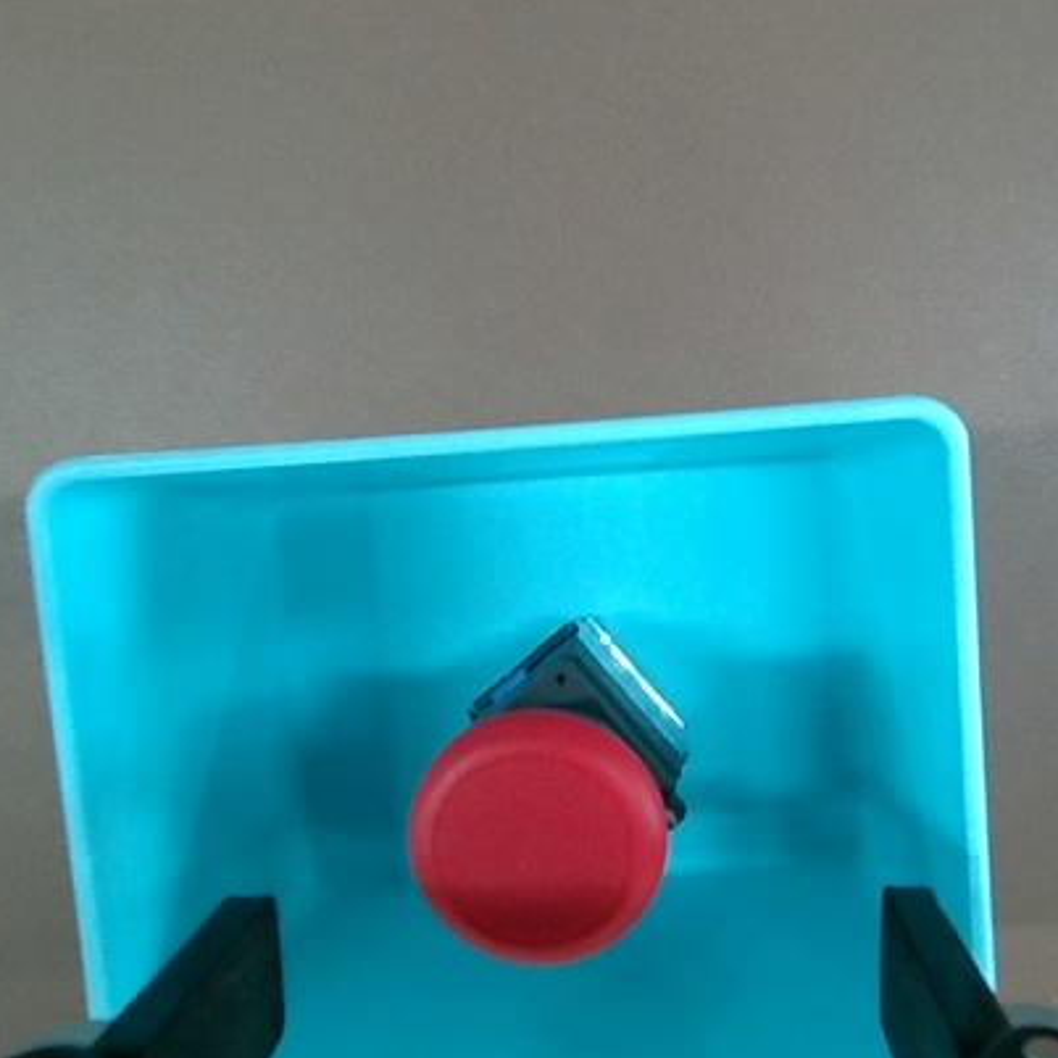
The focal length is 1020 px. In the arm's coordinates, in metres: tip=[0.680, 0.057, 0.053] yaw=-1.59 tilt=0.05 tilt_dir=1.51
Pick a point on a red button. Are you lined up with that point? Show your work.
Red button: at (540, 835)
Where the gripper would land: (586, 915)
Offset right in the image ≈ -0.005 m
Offset up in the image ≈ 0.019 m
Image right, in the arm's axes = (cos(yaw), sin(yaw)) = (cos(-1.59), sin(-1.59)) = (-0.019, -1.000)
Image up, in the arm's axes = (-sin(yaw), cos(yaw)) = (1.000, -0.019)
Move = offset right × image right + offset up × image up = -0.005 × (-0.019, -1.000) + 0.019 × (1.000, -0.019) = (0.019, 0.005) m
New position = tip + move = (0.680, 0.057) + (0.019, 0.005) = (0.699, 0.062) m
Length of the move = √(0.019² + 0.005²) = 0.01965 m
Lined up (within 0.02 m)? 0.01965 < 0.02, so yes
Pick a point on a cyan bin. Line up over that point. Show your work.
Cyan bin: at (496, 446)
Where the gripper would land: (586, 915)
Offset right in the image ≈ -0.012 m
Offset up in the image ≈ 0.076 m
Image right, in the arm's axes = (cos(yaw), sin(yaw)) = (cos(-1.59), sin(-1.59)) = (-0.019, -1.000)
Image up, in the arm's axes = (-sin(yaw), cos(yaw)) = (1.000, -0.019)
Move = offset right × image right + offset up × image up = -0.012 × (-0.019, -1.000) + 0.076 × (1.000, -0.019) = (0.076, 0.011) m
New position = tip + move = (0.680, 0.057) + (0.076, 0.011) = (0.756, 0.068) m
Length of the move = √(0.076² + 0.011²) = 0.077 m
Lined up before moving (within 0.02 m)? 0.077 ≥ 0.02, so no
